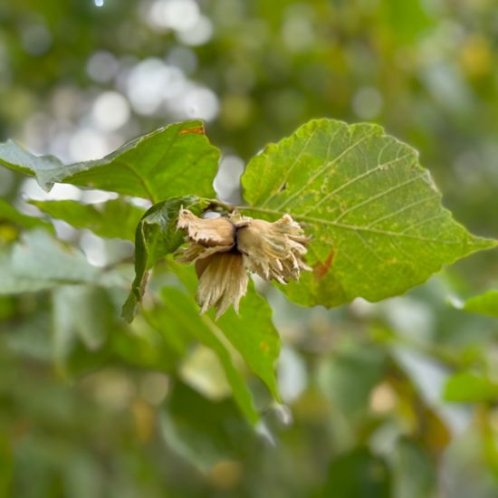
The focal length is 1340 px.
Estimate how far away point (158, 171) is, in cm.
51.4
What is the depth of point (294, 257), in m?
0.48
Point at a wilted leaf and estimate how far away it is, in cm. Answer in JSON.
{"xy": [157, 242], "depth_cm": 47.1}
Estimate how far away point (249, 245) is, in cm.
46.7
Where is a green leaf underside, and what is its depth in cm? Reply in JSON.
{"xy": [244, 329], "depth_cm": 52.7}
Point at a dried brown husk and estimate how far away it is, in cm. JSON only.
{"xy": [239, 254], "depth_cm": 47.0}
